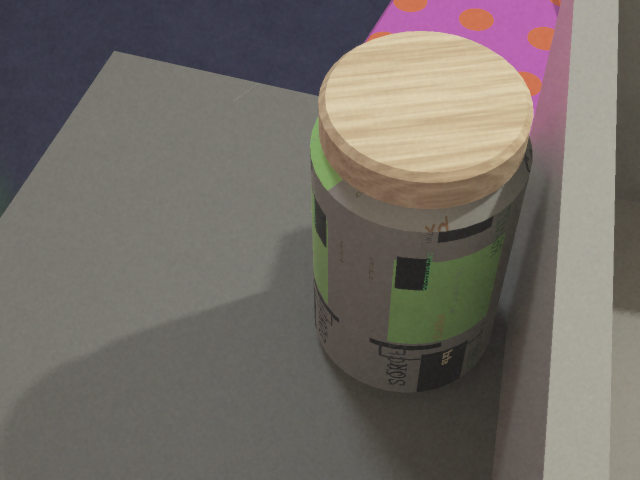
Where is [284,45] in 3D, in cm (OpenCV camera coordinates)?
(-6.3, -34.5, 170.9)

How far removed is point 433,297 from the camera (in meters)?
0.297

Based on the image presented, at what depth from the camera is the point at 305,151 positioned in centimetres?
42.5

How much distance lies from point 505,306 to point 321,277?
0.089 meters

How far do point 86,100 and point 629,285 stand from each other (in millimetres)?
253

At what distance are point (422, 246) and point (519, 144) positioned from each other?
0.039 metres

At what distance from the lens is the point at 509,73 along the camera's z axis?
282 mm

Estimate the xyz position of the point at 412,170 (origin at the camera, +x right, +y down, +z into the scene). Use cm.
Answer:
(2.5, -1.9, 25.9)

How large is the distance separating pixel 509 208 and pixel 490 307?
5.5 centimetres

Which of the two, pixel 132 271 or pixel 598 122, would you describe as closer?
pixel 598 122

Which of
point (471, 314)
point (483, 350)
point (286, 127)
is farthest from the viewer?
point (286, 127)

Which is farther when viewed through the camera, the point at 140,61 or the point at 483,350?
the point at 140,61

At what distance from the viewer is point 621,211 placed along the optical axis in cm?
39.8

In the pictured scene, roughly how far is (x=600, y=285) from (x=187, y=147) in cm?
23.7

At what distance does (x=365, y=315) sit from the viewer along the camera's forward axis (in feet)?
1.025

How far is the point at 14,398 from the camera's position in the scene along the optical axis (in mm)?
351

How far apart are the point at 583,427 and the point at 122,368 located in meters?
0.198

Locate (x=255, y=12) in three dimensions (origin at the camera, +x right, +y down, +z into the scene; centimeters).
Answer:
(-11.8, -41.7, 176.6)

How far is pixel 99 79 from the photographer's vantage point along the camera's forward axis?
0.454 meters

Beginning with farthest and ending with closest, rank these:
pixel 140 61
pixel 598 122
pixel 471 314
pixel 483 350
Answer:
1. pixel 140 61
2. pixel 483 350
3. pixel 471 314
4. pixel 598 122

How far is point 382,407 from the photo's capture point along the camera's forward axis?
0.347 metres

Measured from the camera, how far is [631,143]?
377 mm
